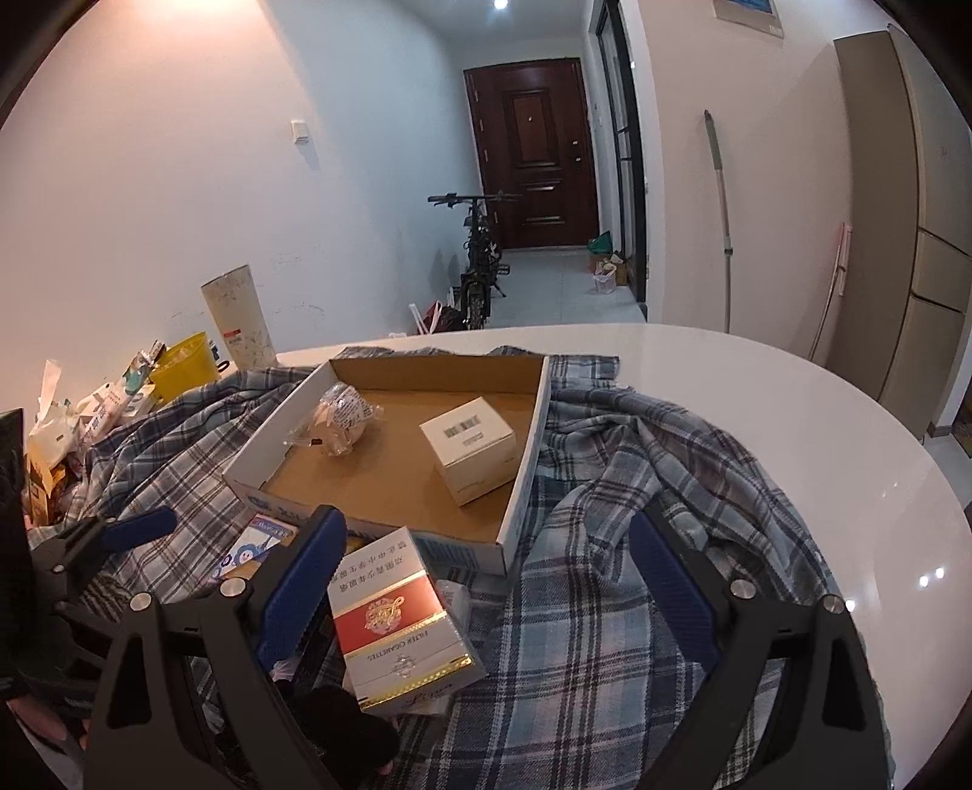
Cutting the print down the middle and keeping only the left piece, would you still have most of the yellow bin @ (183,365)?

yes

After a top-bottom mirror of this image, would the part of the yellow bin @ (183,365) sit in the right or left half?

left

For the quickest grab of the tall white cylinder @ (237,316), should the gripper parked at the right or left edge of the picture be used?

left

